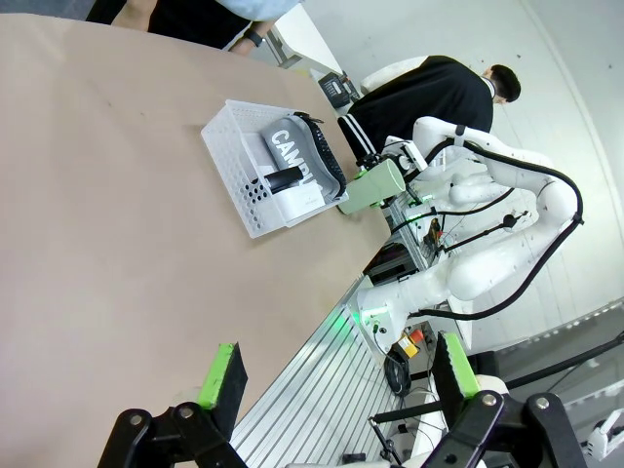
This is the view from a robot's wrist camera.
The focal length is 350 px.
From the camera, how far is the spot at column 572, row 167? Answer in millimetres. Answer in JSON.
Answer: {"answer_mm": 2344}
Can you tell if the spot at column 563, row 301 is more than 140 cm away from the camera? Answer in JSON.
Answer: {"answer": true}
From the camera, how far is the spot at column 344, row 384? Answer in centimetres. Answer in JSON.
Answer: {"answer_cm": 84.9}
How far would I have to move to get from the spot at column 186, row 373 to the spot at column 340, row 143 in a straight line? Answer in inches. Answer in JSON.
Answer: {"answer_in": 34.8}
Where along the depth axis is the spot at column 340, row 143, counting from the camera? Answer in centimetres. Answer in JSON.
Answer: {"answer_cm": 108.2}
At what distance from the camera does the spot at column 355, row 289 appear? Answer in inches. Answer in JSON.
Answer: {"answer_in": 41.6}
